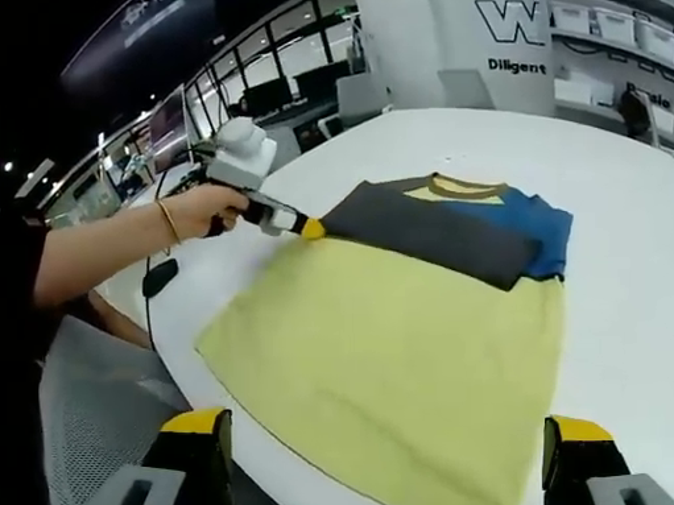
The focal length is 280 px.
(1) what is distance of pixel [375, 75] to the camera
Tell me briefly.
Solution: Pixel [375, 75] lies at roughly 207.3 cm from the camera.
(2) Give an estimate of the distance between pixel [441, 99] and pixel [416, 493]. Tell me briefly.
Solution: The estimated distance from pixel [416, 493] to pixel [441, 99] is 261.4 cm.
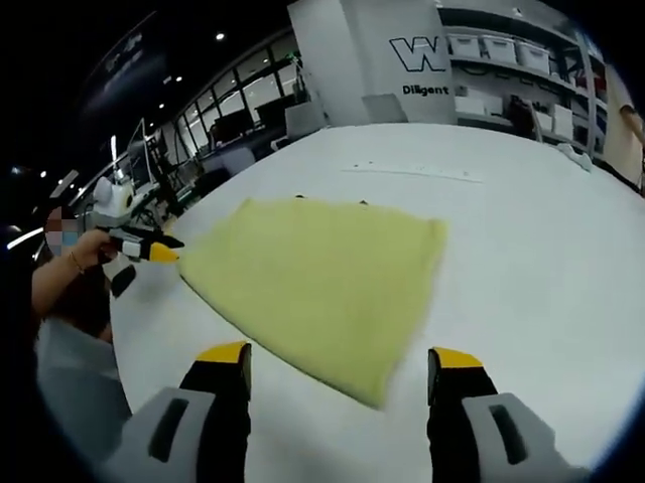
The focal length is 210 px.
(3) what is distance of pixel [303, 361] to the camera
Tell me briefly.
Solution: Pixel [303, 361] lies at roughly 14.9 cm from the camera.
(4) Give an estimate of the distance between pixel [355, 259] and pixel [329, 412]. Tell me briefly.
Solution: The estimated distance from pixel [329, 412] to pixel [355, 259] is 14.7 cm.
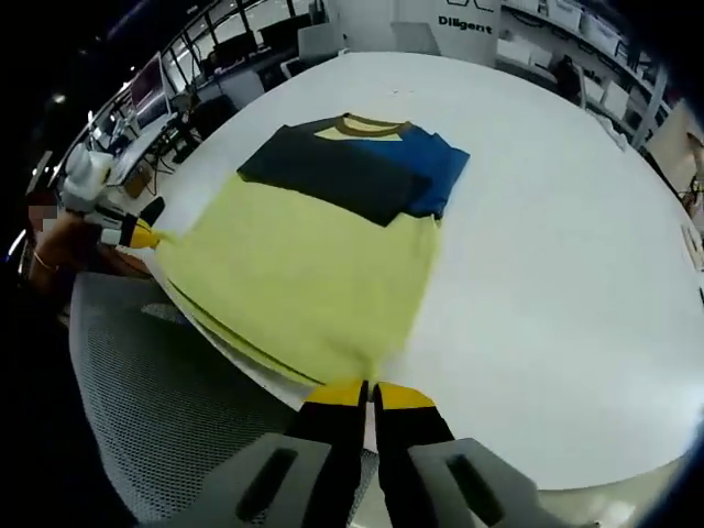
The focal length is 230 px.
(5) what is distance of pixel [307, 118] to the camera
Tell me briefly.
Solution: Pixel [307, 118] lies at roughly 39.3 cm from the camera.
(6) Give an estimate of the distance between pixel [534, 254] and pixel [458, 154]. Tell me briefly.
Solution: The estimated distance from pixel [458, 154] to pixel [534, 254] is 17.7 cm.
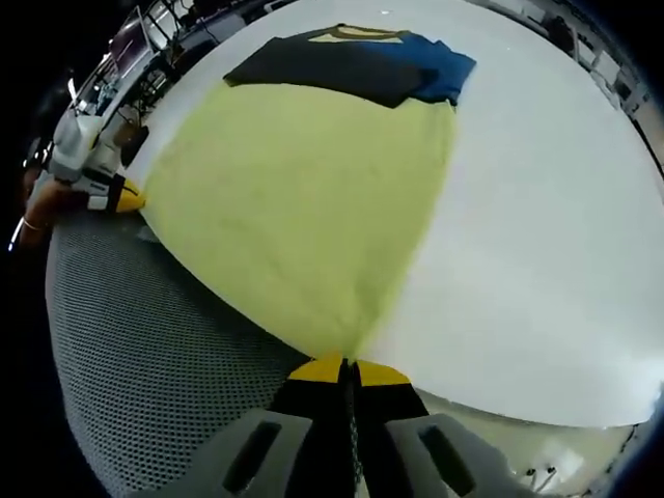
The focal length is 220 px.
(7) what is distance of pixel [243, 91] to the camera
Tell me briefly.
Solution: Pixel [243, 91] lies at roughly 20.9 cm from the camera.
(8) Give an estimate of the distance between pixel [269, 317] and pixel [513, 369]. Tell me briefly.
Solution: The estimated distance from pixel [513, 369] to pixel [269, 317] is 18.8 cm.
